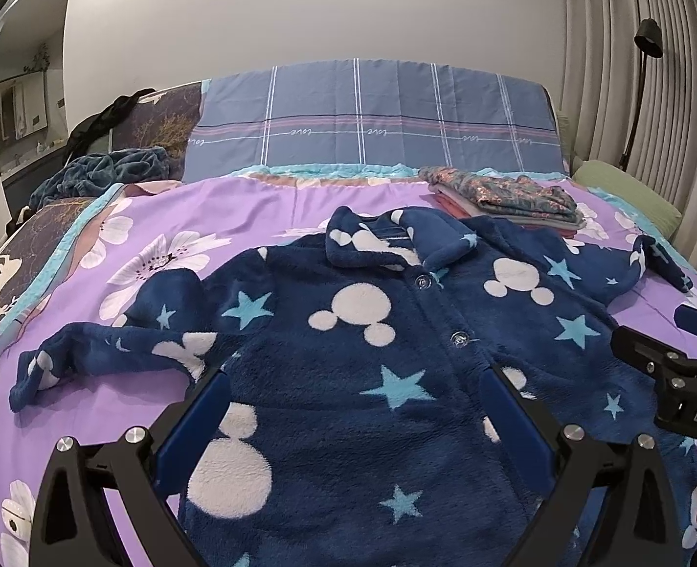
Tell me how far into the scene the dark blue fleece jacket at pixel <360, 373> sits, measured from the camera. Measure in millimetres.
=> 229 millimetres
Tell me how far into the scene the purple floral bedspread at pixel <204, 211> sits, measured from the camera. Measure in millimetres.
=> 578 millimetres
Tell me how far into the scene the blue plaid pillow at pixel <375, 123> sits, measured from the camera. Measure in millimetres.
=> 906 millimetres
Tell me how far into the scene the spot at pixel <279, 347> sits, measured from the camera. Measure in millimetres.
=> 233 millimetres
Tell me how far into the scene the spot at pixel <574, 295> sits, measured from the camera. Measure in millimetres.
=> 277 millimetres
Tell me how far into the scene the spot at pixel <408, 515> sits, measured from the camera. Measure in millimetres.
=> 136 millimetres
